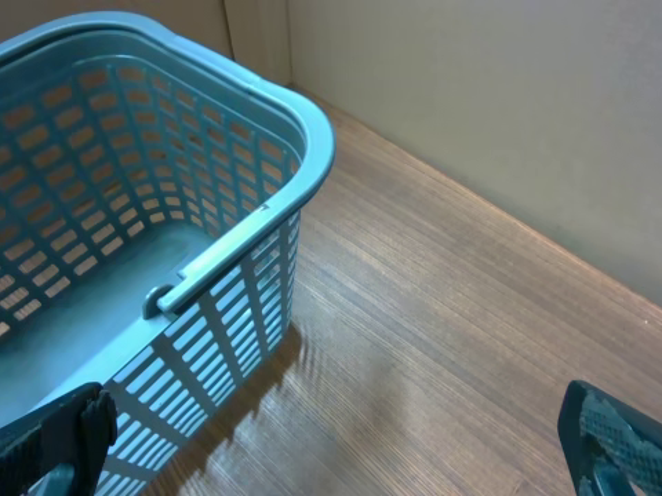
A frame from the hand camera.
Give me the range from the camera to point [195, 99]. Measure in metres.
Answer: around 0.385 metres
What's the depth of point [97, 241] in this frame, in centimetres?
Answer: around 51.3 centimetres
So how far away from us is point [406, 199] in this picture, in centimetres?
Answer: around 64.3 centimetres
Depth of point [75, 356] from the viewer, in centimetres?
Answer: around 47.4 centimetres
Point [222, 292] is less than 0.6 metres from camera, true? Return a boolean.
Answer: true
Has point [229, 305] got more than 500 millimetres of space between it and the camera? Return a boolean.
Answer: false
